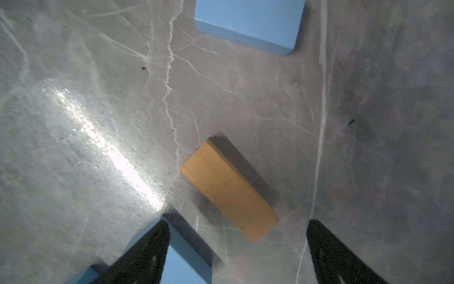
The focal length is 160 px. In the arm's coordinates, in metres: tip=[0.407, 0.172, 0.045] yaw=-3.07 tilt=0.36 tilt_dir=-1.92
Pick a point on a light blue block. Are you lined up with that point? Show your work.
Light blue block: pixel (260, 24)
Going straight down, the gripper lands at: (233, 214)
Gap right in the picture ≈ 0.013 m
Gap up in the picture ≈ 0.113 m
Picture right, in the arm's axes = (cos(yaw), sin(yaw)) = (cos(-3.07), sin(-3.07)) = (-0.997, -0.072)
Picture up, in the arm's axes = (-sin(yaw), cos(yaw)) = (0.072, -0.997)
Move = gap right × picture right + gap up × picture up = 0.013 × (-0.997, -0.072) + 0.113 × (0.072, -0.997) = (-0.005, -0.114) m
Goal = tip + move = (0.407, 0.172) + (-0.005, -0.114) = (0.402, 0.058) m
Length of the move = √((-0.005)² + (-0.114)²) = 0.114 m
Lined up (within 0.02 m)? 0.114 ≥ 0.02, so no
